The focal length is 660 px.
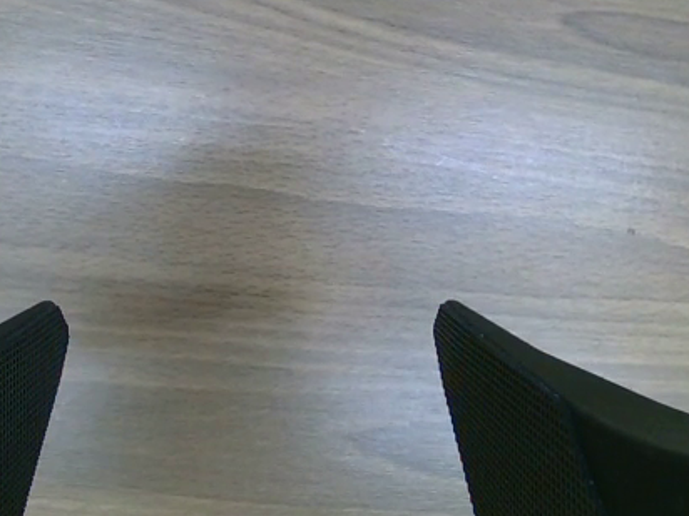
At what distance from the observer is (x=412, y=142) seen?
216 millimetres

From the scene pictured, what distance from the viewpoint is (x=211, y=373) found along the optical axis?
8.33 inches

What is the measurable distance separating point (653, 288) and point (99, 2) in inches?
8.27

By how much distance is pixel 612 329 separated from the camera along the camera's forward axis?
243 millimetres

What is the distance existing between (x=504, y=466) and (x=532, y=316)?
0.422 ft

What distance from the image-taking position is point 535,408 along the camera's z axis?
9.8cm

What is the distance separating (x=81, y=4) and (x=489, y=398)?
0.160 metres

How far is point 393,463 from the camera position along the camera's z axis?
231 millimetres

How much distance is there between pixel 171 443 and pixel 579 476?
6.16 inches

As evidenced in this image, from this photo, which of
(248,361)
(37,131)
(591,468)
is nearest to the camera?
(591,468)

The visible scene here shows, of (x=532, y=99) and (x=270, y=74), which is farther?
(x=532, y=99)

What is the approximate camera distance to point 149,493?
0.212 m

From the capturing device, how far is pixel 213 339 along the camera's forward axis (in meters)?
0.210

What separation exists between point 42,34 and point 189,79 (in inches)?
1.80

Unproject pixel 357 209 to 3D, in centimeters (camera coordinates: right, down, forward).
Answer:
(0.4, -1.6, 21.5)

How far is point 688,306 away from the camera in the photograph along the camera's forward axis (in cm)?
24.8

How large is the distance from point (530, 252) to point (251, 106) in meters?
0.107

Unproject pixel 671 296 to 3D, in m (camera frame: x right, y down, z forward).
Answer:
(0.116, 0.013, 0.246)

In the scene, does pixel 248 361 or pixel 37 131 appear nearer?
pixel 37 131

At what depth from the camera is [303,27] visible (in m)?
0.203

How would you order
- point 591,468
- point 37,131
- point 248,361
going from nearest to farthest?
point 591,468 → point 37,131 → point 248,361

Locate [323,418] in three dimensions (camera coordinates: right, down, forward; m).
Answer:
(-0.007, 0.054, 0.222)
